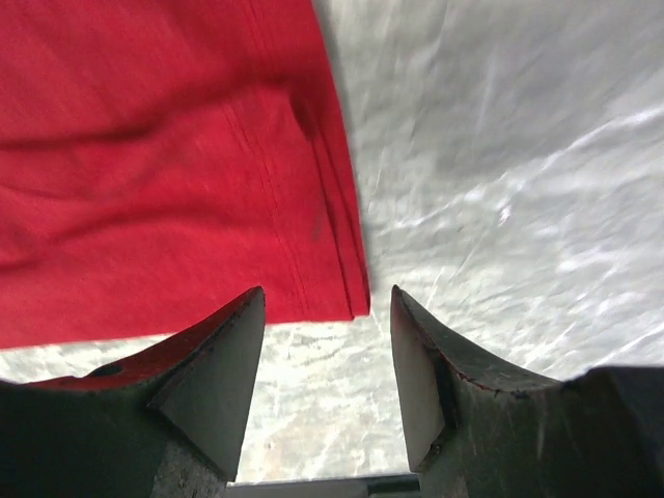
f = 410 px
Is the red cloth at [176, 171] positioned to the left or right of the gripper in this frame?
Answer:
left
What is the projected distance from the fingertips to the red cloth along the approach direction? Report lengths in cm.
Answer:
approximately 5.5 cm
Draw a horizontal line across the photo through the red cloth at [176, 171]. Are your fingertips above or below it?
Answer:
below
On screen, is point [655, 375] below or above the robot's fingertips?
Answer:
below
